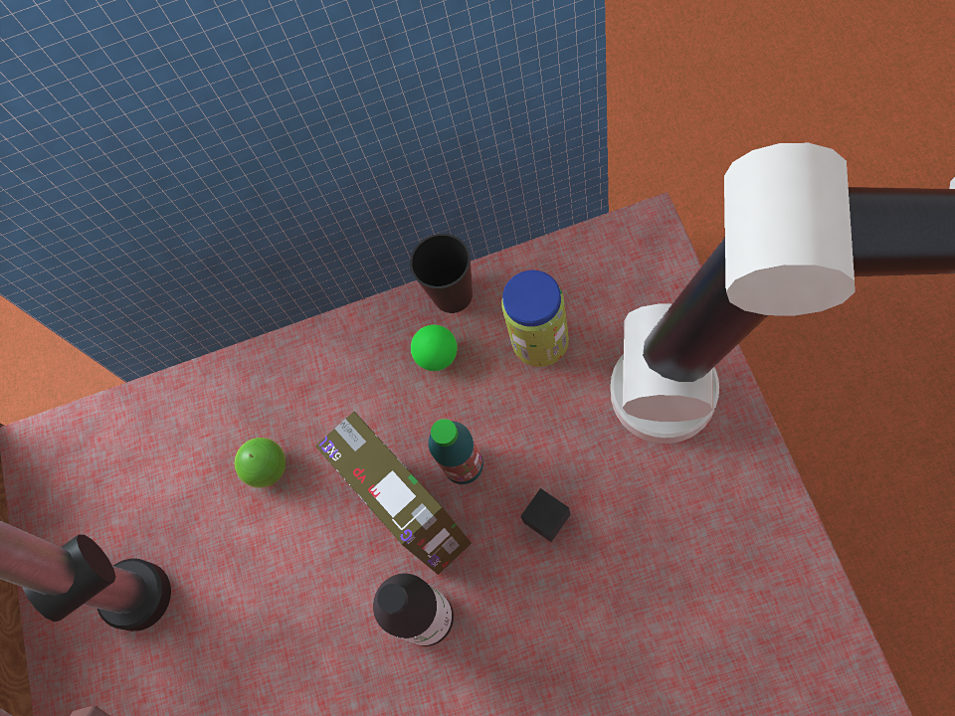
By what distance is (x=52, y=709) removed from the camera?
121.0 cm

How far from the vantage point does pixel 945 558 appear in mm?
1823

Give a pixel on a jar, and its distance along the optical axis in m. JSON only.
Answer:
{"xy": [535, 317], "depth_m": 1.147}

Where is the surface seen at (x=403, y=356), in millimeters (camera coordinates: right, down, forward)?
(-102, -2, 1317)

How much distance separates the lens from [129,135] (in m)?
1.317

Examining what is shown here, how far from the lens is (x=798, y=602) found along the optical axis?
3.725 ft

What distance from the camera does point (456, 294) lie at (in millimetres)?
1264

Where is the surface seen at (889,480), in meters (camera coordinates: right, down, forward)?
(0.812, 0.242, 1.888)

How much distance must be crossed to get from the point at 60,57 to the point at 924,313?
1.686m

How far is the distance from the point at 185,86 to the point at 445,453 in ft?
1.975

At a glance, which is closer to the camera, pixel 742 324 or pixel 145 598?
pixel 742 324

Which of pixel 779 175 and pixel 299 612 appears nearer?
pixel 779 175

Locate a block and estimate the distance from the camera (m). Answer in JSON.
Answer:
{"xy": [545, 515], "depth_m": 1.170}

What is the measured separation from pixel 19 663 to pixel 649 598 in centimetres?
79.9

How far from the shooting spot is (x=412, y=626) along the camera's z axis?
1039 millimetres

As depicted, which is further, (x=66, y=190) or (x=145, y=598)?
(x=66, y=190)

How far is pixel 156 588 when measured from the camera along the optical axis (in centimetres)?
121.2

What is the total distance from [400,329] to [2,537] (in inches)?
22.52

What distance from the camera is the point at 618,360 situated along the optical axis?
4.068 feet
